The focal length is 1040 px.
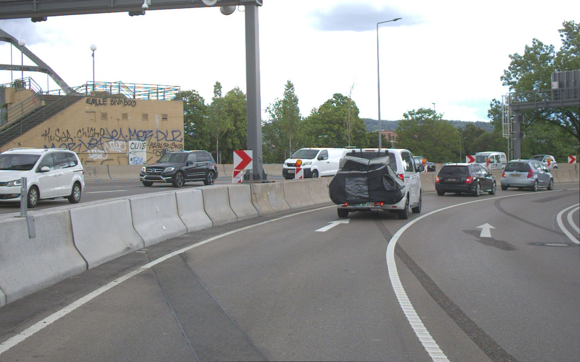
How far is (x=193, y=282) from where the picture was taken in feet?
42.7

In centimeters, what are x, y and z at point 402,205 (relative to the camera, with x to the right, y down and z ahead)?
(289, 72, 2606)

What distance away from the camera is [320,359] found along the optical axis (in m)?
8.18

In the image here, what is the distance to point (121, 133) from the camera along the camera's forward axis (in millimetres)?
58369

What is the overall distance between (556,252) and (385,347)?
35.4 feet

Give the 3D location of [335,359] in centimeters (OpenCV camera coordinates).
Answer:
(38, 143, 818)

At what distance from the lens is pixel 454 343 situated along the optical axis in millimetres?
8905

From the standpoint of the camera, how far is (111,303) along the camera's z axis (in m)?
11.1

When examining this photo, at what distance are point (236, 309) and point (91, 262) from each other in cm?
393

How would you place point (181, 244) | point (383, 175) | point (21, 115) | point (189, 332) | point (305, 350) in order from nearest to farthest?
point (305, 350) < point (189, 332) < point (181, 244) < point (383, 175) < point (21, 115)

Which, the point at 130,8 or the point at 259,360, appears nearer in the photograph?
the point at 259,360

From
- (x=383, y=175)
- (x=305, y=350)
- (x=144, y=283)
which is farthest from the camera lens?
(x=383, y=175)

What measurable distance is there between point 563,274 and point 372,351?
718cm

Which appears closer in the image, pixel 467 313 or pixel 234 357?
pixel 234 357

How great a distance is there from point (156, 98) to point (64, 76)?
15.0 metres

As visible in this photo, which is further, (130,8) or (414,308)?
(130,8)

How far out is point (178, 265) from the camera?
15158 mm

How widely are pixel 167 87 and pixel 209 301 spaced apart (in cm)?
5008

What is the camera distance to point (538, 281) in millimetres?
13966

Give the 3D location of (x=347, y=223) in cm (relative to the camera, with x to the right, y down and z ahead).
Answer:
(144, 111, 2521)

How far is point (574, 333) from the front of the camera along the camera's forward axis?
9.75 metres

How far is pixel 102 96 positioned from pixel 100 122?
1.45 meters

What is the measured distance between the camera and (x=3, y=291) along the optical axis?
10.6 m
